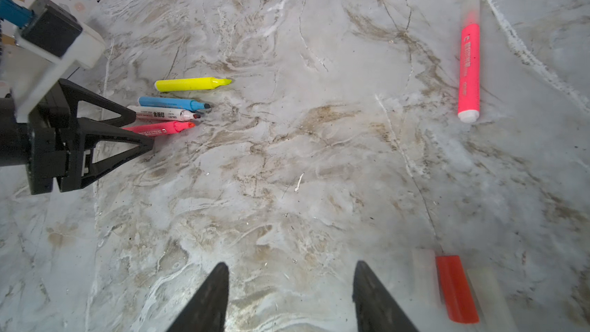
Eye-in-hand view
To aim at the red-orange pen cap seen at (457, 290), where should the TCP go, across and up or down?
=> 11.3 cm to the right, 7.0 cm down
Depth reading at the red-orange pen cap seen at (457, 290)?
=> 16.1 cm
